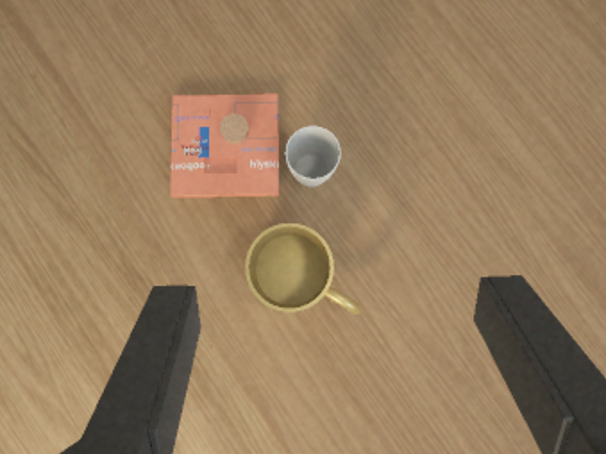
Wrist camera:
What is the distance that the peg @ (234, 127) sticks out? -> 1.2 cm
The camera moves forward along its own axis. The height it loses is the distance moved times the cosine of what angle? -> 6°
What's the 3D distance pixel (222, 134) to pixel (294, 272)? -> 15.4 cm
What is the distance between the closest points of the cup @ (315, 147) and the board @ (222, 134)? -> 1.4 cm
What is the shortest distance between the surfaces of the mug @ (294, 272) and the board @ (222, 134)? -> 3.8 cm
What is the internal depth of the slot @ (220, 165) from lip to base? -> 0.5 cm
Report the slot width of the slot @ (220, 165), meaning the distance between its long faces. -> 1.7 cm
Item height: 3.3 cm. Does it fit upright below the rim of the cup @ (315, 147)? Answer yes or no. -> Yes
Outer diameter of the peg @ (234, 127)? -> 2.8 cm
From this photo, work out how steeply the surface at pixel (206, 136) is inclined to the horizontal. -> 0°
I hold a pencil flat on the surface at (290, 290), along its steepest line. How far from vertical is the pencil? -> 90°
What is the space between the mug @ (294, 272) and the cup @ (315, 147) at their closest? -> 4.1 cm
